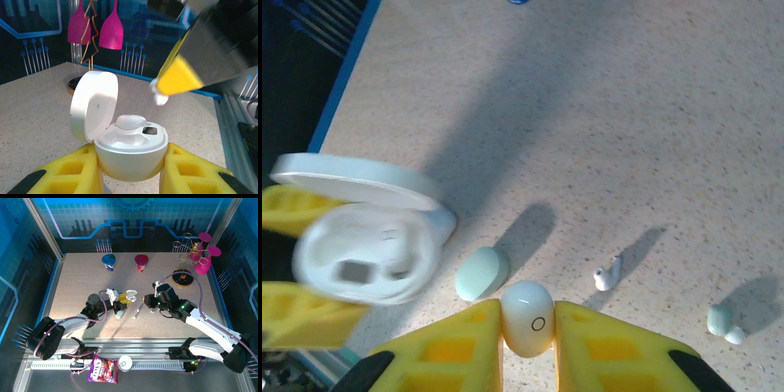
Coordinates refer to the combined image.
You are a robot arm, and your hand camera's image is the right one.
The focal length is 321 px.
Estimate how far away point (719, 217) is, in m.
0.250
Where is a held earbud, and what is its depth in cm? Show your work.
Location: (527, 325)
Edge pixels: (527, 281), (527, 358)
Span in pixels = 358 − 281 = 77 px
Actual span ≈ 2.0 cm
Distance = focal length × actual span ÷ span in pixels = 321 × 2.0 ÷ 77 = 8.3 cm
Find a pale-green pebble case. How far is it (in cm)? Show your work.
Location: (482, 274)
Edge pixels: (458, 296), (503, 252)
Span in pixels = √((503 − 458)² + (296 − 252)²) = 63 px
Actual span ≈ 6.2 cm
Distance = focal length × actual span ÷ span in pixels = 321 × 6.2 ÷ 63 = 31.6 cm
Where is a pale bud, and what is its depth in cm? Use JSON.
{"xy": [723, 320], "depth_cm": 22.2}
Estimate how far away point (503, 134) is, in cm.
38.7
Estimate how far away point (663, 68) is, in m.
0.310
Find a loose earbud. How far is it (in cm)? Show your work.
Location: (608, 276)
Edge pixels: (595, 284), (621, 267)
Span in pixels = √((621 − 595)² + (284 − 267)²) = 31 px
Actual span ≈ 2.7 cm
Distance = focal length × actual span ÷ span in pixels = 321 × 2.7 ÷ 31 = 28.0 cm
